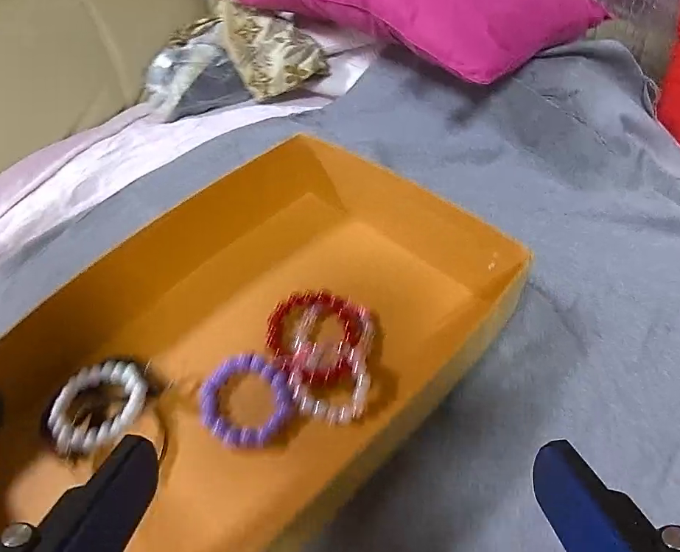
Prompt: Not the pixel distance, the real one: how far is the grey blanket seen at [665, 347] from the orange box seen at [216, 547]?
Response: 0.323 m

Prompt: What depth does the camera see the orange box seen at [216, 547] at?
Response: 0.196 m

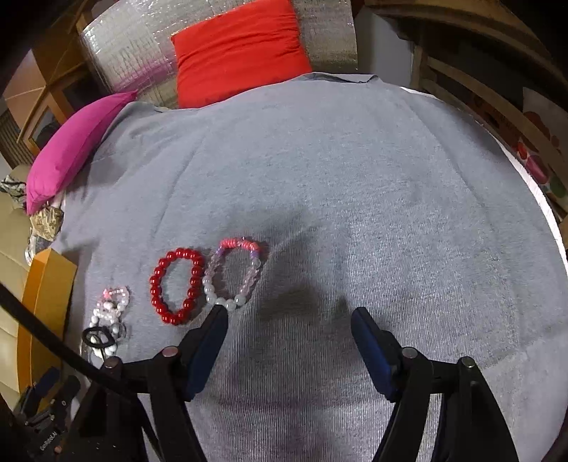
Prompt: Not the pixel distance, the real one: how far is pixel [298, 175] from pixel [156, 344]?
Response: 0.197 m

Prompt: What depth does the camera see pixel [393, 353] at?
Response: 0.069 m

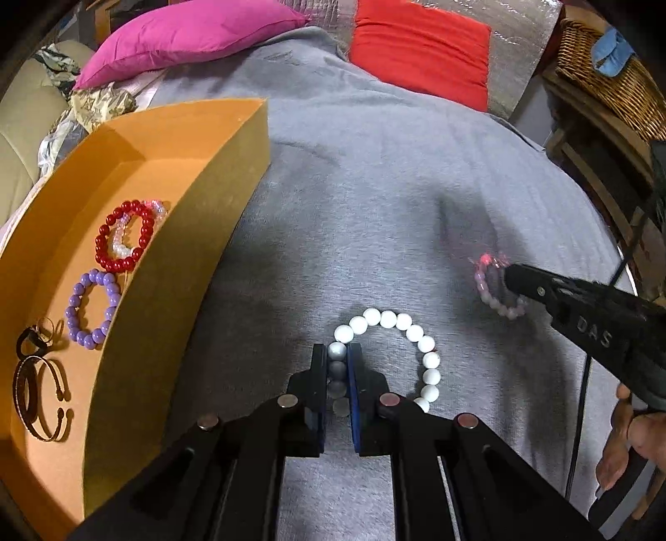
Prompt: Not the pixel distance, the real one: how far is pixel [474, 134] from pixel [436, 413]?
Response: 0.395 m

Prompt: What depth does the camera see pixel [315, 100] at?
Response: 0.292 m

